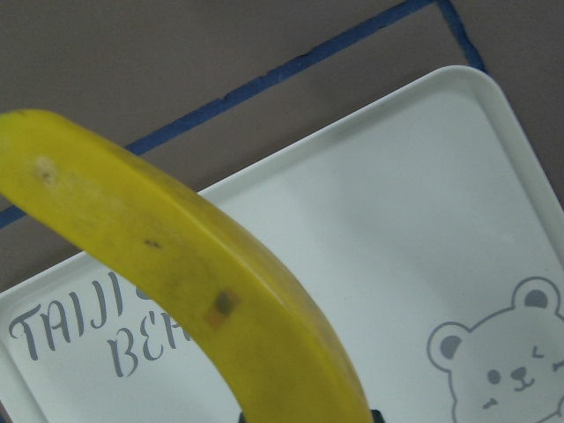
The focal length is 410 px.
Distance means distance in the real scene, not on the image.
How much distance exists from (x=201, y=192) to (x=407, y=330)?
167mm

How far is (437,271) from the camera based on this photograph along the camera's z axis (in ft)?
0.92

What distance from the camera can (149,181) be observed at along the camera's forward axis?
0.344ft

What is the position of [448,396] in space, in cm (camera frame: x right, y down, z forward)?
(11.4, 12.5, 28.1)

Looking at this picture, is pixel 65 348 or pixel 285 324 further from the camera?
pixel 65 348

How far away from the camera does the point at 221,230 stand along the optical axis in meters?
0.10

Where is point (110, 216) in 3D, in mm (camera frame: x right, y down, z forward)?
(-43, 1, 103)

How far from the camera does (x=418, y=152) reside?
277 mm

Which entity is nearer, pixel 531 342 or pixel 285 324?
pixel 285 324

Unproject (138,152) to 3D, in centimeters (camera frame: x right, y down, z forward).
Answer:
(-9.5, -4.0, 27.2)

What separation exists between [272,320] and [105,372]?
0.723 feet

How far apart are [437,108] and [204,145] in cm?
15.9

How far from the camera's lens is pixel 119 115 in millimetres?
271

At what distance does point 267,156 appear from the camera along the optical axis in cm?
27.5

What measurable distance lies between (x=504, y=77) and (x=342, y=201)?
0.14 m

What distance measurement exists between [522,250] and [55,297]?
31.6cm

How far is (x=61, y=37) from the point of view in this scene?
0.881 feet

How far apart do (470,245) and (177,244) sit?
236 millimetres

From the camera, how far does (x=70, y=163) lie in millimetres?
106

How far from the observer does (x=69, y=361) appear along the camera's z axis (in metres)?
0.27

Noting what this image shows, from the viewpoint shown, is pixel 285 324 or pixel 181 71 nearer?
pixel 285 324
